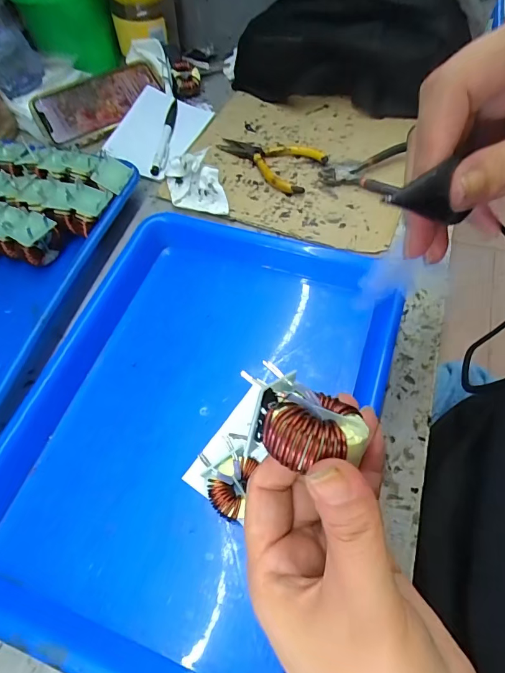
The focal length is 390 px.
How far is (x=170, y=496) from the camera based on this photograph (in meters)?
0.274

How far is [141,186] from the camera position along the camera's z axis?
1.449ft

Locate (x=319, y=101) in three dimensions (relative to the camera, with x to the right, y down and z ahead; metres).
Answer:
(0.083, -0.292, 0.479)

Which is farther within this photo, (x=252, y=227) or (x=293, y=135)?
(x=293, y=135)

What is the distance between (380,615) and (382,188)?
38.1 cm

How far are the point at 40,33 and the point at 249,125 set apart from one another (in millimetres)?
322

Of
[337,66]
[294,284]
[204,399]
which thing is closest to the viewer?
[204,399]

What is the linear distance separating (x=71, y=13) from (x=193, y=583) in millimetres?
664

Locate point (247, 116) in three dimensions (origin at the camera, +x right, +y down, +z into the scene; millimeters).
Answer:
(-6, -279, 489)

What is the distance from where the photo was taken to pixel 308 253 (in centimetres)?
34.5

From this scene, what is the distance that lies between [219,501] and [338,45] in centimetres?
49.8

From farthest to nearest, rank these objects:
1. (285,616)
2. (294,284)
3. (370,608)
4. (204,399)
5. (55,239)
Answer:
1. (55,239)
2. (294,284)
3. (204,399)
4. (285,616)
5. (370,608)

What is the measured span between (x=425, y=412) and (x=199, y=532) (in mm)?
188

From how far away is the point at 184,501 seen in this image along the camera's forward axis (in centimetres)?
27.2

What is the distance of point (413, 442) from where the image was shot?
0.940 feet

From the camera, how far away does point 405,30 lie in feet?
1.357

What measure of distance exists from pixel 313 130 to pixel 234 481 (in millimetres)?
406

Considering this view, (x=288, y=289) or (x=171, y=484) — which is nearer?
(x=171, y=484)

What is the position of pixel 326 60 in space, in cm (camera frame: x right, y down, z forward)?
(8.7, -32.8, 45.9)

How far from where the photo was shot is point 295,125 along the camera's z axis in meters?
0.468

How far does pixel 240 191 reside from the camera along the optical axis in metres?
0.423

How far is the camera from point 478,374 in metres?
0.462

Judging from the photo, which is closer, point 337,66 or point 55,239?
point 55,239
